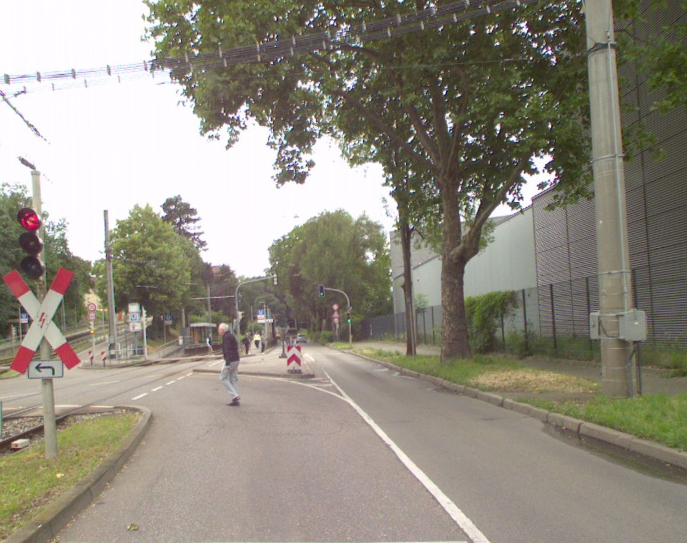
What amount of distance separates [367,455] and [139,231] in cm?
5519

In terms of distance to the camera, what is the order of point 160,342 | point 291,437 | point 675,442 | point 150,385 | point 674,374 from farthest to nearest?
1. point 160,342
2. point 150,385
3. point 674,374
4. point 291,437
5. point 675,442

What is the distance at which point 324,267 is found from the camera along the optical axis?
69553mm

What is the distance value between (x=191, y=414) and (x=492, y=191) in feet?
35.2

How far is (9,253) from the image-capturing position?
227 ft

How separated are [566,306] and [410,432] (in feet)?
42.0

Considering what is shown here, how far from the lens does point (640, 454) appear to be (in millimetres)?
7881

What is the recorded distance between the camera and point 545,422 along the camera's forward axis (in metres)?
10.4

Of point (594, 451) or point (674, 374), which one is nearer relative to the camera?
point (594, 451)

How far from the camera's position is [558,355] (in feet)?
69.0

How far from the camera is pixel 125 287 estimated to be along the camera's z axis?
55.7m

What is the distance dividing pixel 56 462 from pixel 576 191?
13.8 m

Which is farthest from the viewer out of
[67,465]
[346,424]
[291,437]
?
[346,424]

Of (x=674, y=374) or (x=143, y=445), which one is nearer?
(x=143, y=445)

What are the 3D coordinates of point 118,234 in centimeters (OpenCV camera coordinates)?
(-2296, -358, 5933)

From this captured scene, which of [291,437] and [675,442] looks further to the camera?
[291,437]

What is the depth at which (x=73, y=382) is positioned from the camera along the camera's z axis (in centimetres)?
2299

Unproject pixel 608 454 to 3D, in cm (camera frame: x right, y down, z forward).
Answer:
(338, 239, 813)

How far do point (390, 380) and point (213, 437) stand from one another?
1168 centimetres

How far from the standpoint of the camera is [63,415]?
11730 millimetres

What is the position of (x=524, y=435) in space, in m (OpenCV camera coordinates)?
(2.61, 2.44, 9.15)

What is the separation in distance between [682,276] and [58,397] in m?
18.7

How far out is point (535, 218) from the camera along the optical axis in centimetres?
3030
